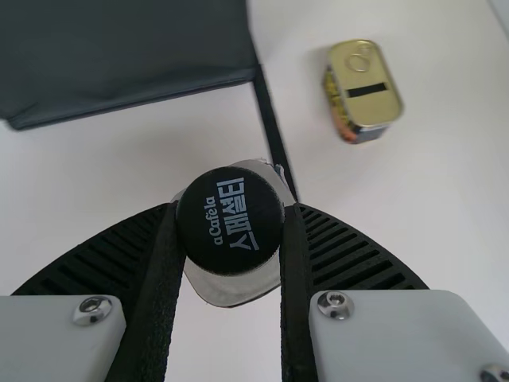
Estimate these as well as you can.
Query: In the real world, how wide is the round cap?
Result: Somewhere near 3.6 cm.
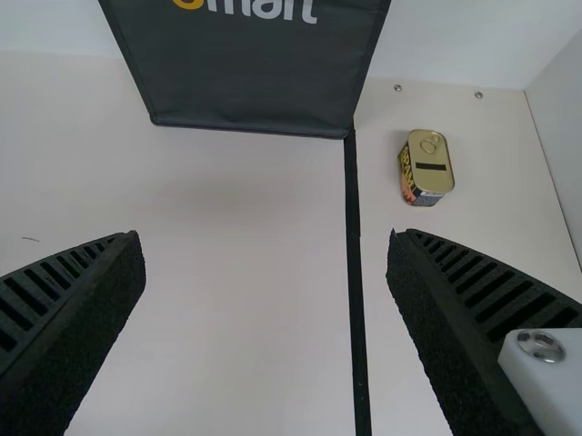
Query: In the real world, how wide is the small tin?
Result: Somewhere near 6.3 cm.
